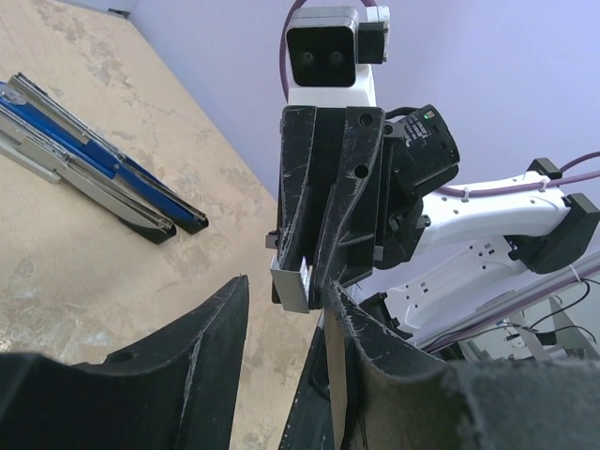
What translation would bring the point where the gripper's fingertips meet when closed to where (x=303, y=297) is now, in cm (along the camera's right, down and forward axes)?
(0.7, 0.5, 0.5)

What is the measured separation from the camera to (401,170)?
0.976 ft

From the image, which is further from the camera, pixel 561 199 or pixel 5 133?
pixel 561 199

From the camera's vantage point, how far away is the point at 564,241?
41.3 cm

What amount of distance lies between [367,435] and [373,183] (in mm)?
164

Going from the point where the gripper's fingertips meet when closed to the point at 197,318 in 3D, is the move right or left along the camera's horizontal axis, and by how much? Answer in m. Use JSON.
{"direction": "left", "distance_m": 0.022}

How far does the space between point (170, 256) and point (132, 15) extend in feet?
2.090

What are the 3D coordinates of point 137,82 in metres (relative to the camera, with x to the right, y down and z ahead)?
(-0.302, -0.261, 0.648)

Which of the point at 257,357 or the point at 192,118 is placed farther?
the point at 192,118

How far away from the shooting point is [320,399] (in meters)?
0.546

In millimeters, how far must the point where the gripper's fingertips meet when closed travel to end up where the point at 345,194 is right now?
65

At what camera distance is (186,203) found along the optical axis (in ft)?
1.682

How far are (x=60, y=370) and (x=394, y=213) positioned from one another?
1.034 ft

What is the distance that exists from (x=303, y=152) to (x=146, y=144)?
1.458 feet

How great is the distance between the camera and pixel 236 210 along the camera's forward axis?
673 millimetres

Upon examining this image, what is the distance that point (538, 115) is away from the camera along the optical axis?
27.06 inches

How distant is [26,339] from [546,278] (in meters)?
0.890

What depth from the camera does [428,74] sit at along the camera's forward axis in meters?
0.707

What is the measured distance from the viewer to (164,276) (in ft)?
1.473

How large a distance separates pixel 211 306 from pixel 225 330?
0.037ft

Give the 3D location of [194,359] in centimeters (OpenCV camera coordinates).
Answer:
(-2.3, 2.7, 7.5)

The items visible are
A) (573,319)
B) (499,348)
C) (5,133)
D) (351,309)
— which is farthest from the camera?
(499,348)

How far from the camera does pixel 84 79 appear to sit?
1.763ft

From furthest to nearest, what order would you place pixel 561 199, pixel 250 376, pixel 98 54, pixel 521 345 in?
pixel 521 345, pixel 98 54, pixel 250 376, pixel 561 199

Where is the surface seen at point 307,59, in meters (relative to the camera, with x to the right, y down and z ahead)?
(0.001, -0.105, 0.227)

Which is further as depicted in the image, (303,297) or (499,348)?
(499,348)

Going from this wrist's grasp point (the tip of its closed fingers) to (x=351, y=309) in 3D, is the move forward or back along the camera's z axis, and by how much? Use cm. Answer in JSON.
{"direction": "back", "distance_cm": 4.1}
